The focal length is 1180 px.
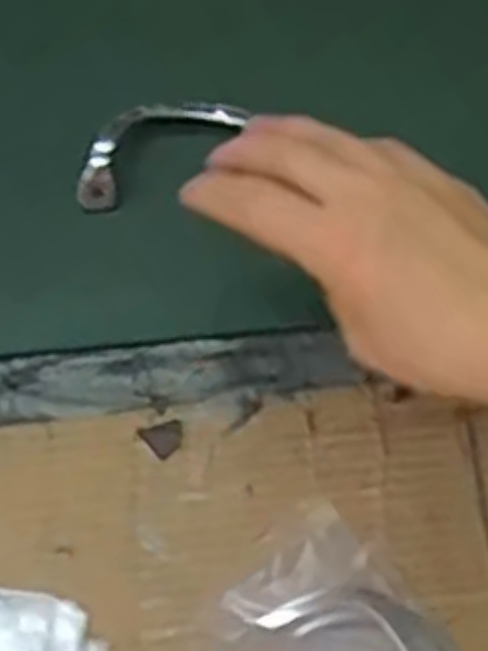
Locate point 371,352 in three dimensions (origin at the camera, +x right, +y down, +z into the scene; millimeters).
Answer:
(48, 10, 440)

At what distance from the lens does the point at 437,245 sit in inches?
16.61

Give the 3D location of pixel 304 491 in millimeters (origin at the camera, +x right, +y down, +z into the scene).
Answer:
(26, 71, 505)

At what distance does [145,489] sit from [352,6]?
0.325 m

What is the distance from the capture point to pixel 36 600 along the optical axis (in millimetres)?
482

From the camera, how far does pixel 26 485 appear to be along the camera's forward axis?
51.2cm

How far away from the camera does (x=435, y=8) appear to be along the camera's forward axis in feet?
2.243

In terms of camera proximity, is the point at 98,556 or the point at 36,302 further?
the point at 36,302

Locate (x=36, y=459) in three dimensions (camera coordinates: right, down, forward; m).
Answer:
(-0.088, 0.058, 0.516)

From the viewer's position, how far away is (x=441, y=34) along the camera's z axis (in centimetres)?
68.5

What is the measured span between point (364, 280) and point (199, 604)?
15.5 centimetres

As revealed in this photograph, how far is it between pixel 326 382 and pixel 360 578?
9.4cm

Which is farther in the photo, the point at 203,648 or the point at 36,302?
the point at 36,302

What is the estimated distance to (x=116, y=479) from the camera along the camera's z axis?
0.510 metres

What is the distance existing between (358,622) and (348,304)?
126 millimetres

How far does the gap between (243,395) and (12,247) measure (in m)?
0.169

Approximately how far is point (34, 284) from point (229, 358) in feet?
0.404

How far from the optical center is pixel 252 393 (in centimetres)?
52.3

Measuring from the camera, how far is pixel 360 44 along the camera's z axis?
27.03 inches

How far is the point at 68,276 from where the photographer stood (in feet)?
1.965
